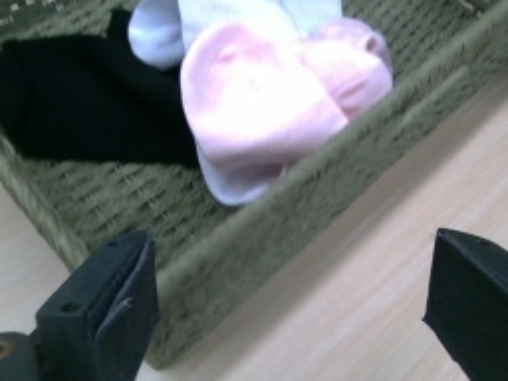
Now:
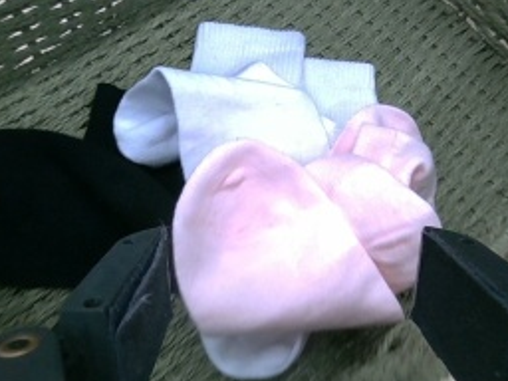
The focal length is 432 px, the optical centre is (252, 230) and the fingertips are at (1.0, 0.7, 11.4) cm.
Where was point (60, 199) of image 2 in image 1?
[87, 90]
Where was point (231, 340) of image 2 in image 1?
[229, 176]
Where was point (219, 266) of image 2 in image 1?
[217, 114]
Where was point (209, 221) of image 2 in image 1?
[208, 83]
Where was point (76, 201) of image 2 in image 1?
[100, 91]
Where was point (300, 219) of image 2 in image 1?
[280, 82]
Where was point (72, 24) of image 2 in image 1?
out of view
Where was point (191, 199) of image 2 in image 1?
[192, 62]
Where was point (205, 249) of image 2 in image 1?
[206, 98]
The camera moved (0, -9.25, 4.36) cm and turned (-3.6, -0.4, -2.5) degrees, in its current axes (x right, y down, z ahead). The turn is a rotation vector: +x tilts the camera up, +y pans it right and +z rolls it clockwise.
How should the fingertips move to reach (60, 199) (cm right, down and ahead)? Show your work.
Same point in image 1: (87, 90)
Lens distortion: small
Without the rotation = (87, 90) rotated by (3.6, 0.4, 2.5) degrees = (94, 53)
Disparity in y = 53 - 199 = -146 px
Pixels from centre = 53 - 230 = -177 px
Depth = (focal length * move down - pixels from centre * move ahead) / disparity = (432 * (-9.25) - (-177) * 4.36) / (-146) = (-3996 - (-771.72)) / (-146) = -3224.28 / (-146) = 22.1 cm
Right of the camera = (x - centre x) * depth / focal length = (60 - 252) * 22.1 / 432 = -9.8 cm
Down from the camera = (y - centre y) * depth / focal length = (199 - 230) * 22.1 / 432 = -1.6 cm
From the fingertips = (right, down, depth) - fingertips = (-9.8, -1.6, 22.1) - (1.0, 0.7, 11.4) = (-10.8, -2.3, 10.7) cm
Between the fingers? no
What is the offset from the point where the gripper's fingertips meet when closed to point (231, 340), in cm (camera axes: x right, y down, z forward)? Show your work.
Same point in image 1: (229, 176)
Lens distortion: small
Without the rotation = (229, 176) rotated by (3.6, 0.4, 2.5) degrees = (235, 147)
Disparity in y = 147 - 340 = -193 px
Pixels from centre = 147 - 230 = -83 px
Depth = (focal length * move down - pixels from centre * move ahead) / disparity = (432 * (-9.25) - (-83) * 4.36) / (-193) = (-3996 - (-361.88)) / (-193) = -3634.12 / (-193) = 18.8 cm
Right of the camera = (x - centre x) * depth / focal length = (231 - 252) * 18.8 / 432 = -0.9 cm
Down from the camera = (y - centre y) * depth / focal length = (340 - 230) * 18.8 / 432 = 4.8 cm
From the fingertips = (right, down, depth) - fingertips = (-0.9, 4.8, 18.8) - (1.0, 0.7, 11.4) = (-1.9, 4.1, 7.4) cm
Between the fingers? no
